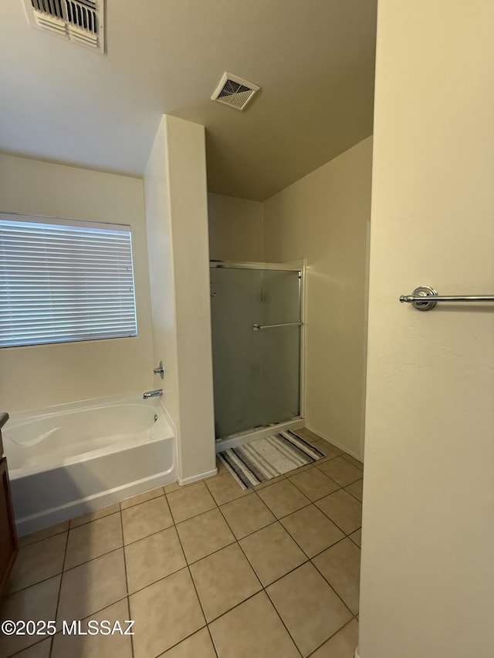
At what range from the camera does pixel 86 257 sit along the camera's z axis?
90.5 inches

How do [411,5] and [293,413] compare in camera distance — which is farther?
[293,413]

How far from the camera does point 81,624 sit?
105 centimetres

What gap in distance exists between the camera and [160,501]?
1.69 metres

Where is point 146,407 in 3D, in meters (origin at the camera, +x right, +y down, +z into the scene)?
(-0.94, 0.74, 2.38)

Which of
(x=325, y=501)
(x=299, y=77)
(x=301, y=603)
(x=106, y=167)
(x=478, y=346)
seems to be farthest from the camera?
(x=106, y=167)

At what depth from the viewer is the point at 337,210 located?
2.11 meters

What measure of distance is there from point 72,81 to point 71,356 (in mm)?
1920

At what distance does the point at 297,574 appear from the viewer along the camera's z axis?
1.22 metres

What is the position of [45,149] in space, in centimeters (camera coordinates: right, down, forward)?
(-151, -134, 190)

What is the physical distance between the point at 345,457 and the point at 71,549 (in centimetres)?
192

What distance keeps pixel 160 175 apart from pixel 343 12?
49.0 inches

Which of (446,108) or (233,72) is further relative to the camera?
(233,72)

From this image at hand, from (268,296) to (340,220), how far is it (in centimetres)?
90

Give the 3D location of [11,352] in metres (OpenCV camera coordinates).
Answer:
(-1.91, 0.19, 2.07)

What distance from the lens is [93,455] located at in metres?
1.63

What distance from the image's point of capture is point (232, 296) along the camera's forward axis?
2.29 meters

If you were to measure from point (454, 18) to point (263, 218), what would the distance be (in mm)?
2594

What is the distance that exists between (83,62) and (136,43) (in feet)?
0.98

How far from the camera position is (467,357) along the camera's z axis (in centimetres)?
57

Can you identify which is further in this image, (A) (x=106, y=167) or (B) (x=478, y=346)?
(A) (x=106, y=167)

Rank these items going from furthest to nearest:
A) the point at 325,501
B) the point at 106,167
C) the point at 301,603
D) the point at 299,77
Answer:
1. the point at 106,167
2. the point at 325,501
3. the point at 299,77
4. the point at 301,603

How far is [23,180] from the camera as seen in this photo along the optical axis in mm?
2029
